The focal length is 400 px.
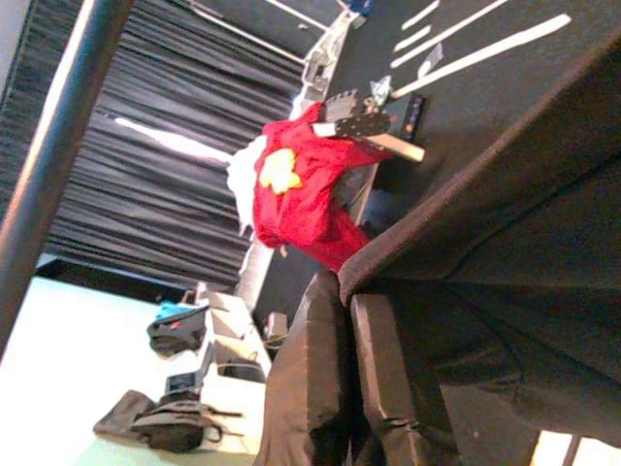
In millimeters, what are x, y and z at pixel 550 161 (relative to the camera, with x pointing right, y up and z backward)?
(48, 15, -79)

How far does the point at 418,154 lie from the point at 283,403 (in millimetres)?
1511

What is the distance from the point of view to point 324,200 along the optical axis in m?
1.27

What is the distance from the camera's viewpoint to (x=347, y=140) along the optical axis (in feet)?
4.09

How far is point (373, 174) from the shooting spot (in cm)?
145.2

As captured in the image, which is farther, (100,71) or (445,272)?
(100,71)

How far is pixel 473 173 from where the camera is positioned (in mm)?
89

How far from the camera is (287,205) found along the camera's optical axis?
1.39m

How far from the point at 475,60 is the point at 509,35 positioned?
138 mm

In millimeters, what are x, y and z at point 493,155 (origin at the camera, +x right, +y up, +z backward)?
(41, 18, -89)

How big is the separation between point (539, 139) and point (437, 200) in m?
0.03

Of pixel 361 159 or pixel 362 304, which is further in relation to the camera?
pixel 361 159

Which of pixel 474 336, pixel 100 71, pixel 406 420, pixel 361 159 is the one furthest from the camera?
pixel 361 159

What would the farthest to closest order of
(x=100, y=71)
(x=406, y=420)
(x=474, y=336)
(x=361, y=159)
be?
1. (x=361, y=159)
2. (x=100, y=71)
3. (x=474, y=336)
4. (x=406, y=420)

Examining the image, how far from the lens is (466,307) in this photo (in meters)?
0.11

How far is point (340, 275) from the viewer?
0.300 ft

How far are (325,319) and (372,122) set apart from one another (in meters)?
1.17

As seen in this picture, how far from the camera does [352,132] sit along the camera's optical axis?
1.18 m

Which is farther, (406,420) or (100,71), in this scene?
(100,71)

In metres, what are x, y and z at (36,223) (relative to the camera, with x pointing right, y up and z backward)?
(-0.136, 0.005, -0.192)

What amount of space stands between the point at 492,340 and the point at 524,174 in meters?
0.05

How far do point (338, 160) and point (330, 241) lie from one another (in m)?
0.26

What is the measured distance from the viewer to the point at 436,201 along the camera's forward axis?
8.1cm
